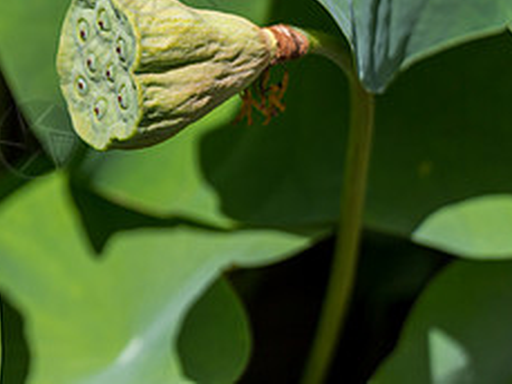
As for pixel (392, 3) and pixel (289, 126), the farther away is pixel (289, 126).
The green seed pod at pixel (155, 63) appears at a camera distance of 75.0 cm.
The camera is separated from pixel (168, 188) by 100.3 cm.
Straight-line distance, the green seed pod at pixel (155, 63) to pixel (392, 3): 10.9 cm.
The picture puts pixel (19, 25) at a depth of 100.9 cm.
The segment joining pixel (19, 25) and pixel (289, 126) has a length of 15.3 cm.
